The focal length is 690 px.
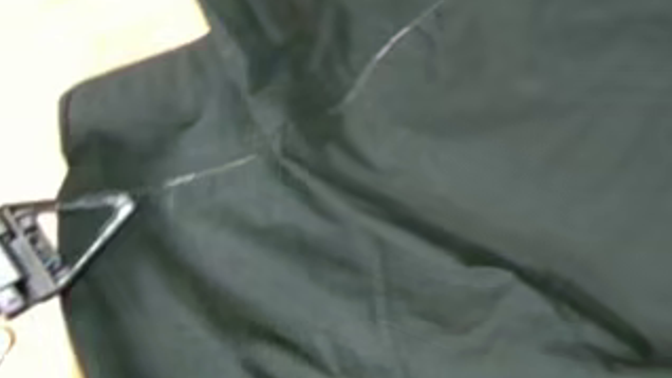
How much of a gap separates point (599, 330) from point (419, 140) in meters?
0.15

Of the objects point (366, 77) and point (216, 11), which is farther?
point (216, 11)

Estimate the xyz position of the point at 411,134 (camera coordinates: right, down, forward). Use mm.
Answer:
(46, -32, 409)

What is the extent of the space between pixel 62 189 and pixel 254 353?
0.22 m

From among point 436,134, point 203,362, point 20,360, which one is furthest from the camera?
point 20,360

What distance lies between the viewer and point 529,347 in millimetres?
346

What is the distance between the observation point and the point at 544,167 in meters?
0.36

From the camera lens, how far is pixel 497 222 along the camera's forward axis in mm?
369

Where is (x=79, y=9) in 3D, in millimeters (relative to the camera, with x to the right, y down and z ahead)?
(-202, -143, 594)

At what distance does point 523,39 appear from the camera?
383 mm

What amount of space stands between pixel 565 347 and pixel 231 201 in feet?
0.79

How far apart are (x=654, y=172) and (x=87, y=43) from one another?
0.45 metres

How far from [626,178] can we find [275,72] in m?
0.24

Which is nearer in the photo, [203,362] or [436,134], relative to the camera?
[436,134]

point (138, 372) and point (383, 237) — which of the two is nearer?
point (383, 237)

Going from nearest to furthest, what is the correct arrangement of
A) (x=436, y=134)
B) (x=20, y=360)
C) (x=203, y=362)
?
(x=436, y=134)
(x=203, y=362)
(x=20, y=360)

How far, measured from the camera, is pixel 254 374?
433mm

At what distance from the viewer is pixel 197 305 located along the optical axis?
46.8 centimetres

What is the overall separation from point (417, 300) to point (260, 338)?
10.9 cm

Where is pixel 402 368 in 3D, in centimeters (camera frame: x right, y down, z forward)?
(3.8, 10.1, 38.2)

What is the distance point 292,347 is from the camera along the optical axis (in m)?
0.42

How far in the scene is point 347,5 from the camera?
17.83 inches

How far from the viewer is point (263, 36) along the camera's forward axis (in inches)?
19.12
